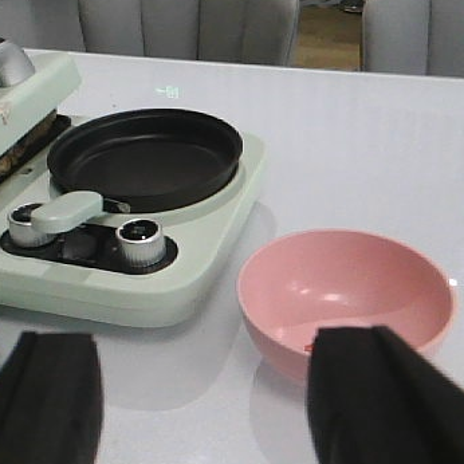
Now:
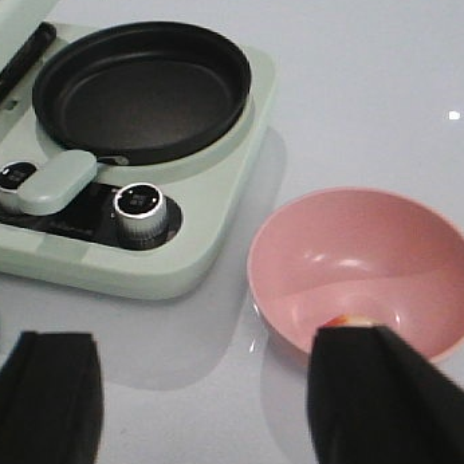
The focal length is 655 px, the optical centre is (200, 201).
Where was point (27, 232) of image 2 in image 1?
[35, 261]
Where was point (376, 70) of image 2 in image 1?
[356, 161]
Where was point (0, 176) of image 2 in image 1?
[15, 213]
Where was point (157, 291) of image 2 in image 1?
[153, 314]
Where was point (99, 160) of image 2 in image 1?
[105, 208]
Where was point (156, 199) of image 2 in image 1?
[154, 230]
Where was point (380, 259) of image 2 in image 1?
[361, 296]
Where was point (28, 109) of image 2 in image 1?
[43, 173]
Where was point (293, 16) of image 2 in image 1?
[282, 123]
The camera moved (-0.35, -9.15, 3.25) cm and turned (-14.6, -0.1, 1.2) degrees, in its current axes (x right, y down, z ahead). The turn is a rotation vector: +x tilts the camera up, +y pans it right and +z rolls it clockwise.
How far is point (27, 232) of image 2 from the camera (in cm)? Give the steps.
Same point in image 1: (35, 261)
Lens distortion: small
Without the rotation = (35, 261) rotated by (14.6, 0.1, -1.2) degrees = (34, 96)
Disparity in y = 96 − 232 = -136 px
Pixels from centre = 96 − 201 = -105 px
Depth = (focal length × move down − pixels from centre × move ahead) / disparity = (655 × (-9.15) − (-105) × 3.25) / (-136) = (-5993.25 − (-341.25)) / (-136) = -5652 / (-136) = 41.6 cm
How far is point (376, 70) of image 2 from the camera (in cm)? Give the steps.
Same point in image 1: (356, 161)
Lens distortion: small
Without the rotation = (356, 161) rotated by (14.6, 0.1, -1.2) degrees = (362, -17)
Disparity in y = -17 − 70 = -87 px
Pixels from centre = -17 − 201 = -218 px
Depth = (focal length × move down − pixels from centre × move ahead) / disparity = (655 × (-9.15) − (-218) × 3.25) / (-87) = (-5993.25 − (-708.5)) / (-87) = -5284.75 / (-87) = 60.7 cm
